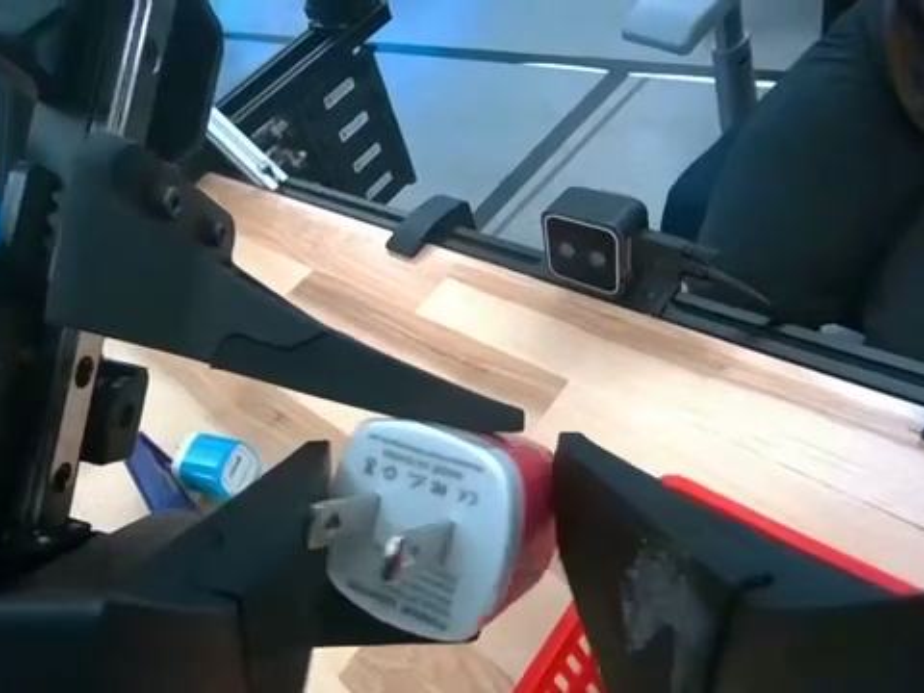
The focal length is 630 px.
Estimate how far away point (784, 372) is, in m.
0.281
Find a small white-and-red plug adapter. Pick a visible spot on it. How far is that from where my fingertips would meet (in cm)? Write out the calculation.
Where the fingertips would meet: pixel (447, 462), depth ≈ 11.0 cm
Small white-and-red plug adapter: pixel (424, 524), depth ≈ 9.0 cm
Forward = object depth − fingertip depth = 9.0 − 11.0 = -2.0 cm
Right of the fingertips ≈ -0.5 cm
Down from the fingertips ≈ 0.6 cm
Total distance = √(forward² + right² + down²) = √((-2.0)² + (-0.5)² + 0.6²) = 2.1 cm
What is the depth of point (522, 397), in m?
0.322
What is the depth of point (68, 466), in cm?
12.2
